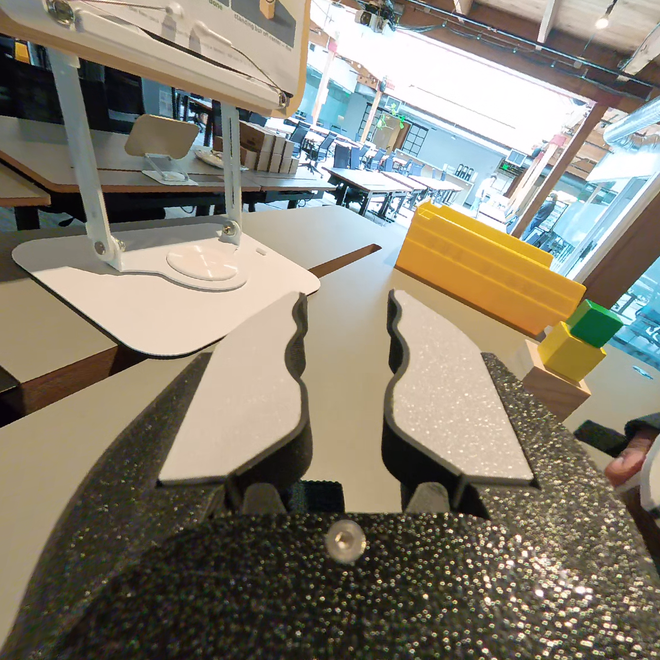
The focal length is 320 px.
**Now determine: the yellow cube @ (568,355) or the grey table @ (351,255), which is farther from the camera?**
The grey table is the farther one.

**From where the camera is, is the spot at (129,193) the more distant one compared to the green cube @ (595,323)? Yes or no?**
yes

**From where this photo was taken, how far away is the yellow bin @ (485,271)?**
About 49.7cm from the camera.

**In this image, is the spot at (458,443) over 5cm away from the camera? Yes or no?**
yes

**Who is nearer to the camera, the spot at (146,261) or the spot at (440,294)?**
The closer one is the spot at (146,261).

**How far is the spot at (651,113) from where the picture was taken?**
Around 338.5cm.

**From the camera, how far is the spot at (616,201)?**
The camera is 461.0cm from the spot at (616,201).

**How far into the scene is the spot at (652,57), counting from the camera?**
Depth: 341.8cm.

